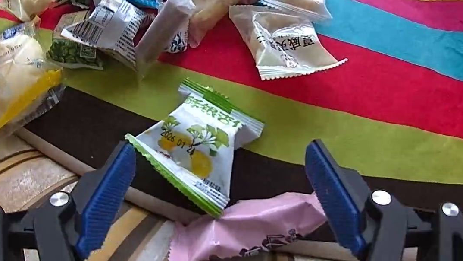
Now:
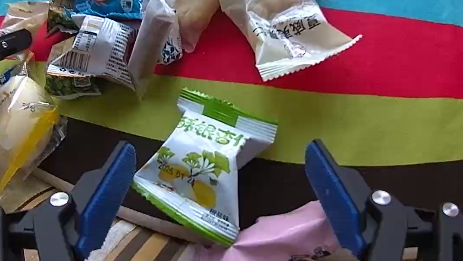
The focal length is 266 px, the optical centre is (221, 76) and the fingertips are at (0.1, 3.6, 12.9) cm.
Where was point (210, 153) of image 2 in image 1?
[213, 128]
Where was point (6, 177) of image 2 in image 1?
out of view
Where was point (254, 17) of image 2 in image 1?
[258, 27]
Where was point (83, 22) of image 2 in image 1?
out of view
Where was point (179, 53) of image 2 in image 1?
[184, 46]
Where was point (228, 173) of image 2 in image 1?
[227, 147]
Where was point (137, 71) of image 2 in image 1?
[144, 53]
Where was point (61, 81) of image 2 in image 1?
[67, 48]
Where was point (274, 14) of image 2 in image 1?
[275, 29]
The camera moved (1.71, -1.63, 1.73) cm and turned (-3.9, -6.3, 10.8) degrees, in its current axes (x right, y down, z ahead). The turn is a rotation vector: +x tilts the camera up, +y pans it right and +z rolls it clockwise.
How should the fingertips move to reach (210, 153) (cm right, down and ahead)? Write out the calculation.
Match in image 1: (213, 128)
Lens distortion: small
Corrected for the turn = (213, 128) rotated by (3.9, 6.3, -10.8) degrees = (250, 108)
Parallax in y = 108 − 153 = -45 px
Pixels from centre = 108 − 76 = 32 px
Depth = (focal length × move down − pixels from centre × move ahead) / parallax = (266 × (-1.63) − 32 × 1.73) / (-45) = (-433.58 − 55.36) / (-45) = -488.94 / (-45) = 10.9 cm
Right of the camera = (x − centre x) × depth / focal length = (210 − 221) × 10.9 / 266 = -0.5 cm
Down from the camera = (y − centre y) × depth / focal length = (153 − 76) × 10.9 / 266 = 3.2 cm
Offset = (right, down, depth) − fingertips = (-0.5, 3.2, 10.9) − (0.1, 3.6, 12.9) = (-0.6, -0.4, -2.0) cm
Between the fingers? yes
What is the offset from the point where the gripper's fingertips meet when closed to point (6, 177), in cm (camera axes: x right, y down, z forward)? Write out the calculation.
Match in image 1: out of view, so can't triangulate
Depth by eye ≈ 12.0 cm
Right of the camera ≈ -13.8 cm
Down from the camera ≈ 6.5 cm
Offset = (right, down, depth) − fingertips = (-13.8, 6.5, 12.0) − (0.1, 3.6, 12.9) = (-13.9, 2.9, -0.9) cm
Between the fingers? no
